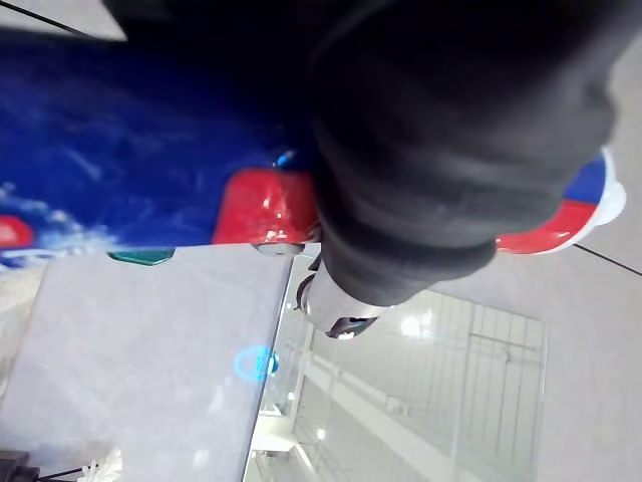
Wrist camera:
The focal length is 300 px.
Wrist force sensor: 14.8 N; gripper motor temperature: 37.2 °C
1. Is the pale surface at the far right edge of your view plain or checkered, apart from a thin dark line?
Plain
2. am i right that point column 266, row 295 is further from camera than the tube at pixel column 121, row 151
Answer yes or no.
yes
3. Is point column 16, row 321 in excess of 8.9 inches from the lens? Answer yes or no.
yes
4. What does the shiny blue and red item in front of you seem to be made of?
It seems to be made of glossy plastic.
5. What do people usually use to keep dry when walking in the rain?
An umbrella or raincoat
6. Find the distance between point column 94, row 30 and the camera. Give it in inches. Reply in plain English.
Around 14.4 inches.
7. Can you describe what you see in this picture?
A large black cylindrical part is in front of a glossy blue and red item with a white end, above pale grey surfaces and a shiny area reflecting a bright room.
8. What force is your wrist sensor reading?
The wrist force sensor is reading 14.8 N.
9. What depth does the camera see point column 364, row 392 at, in inches? Reply in plain English.
About 19.1 inches from the camera.
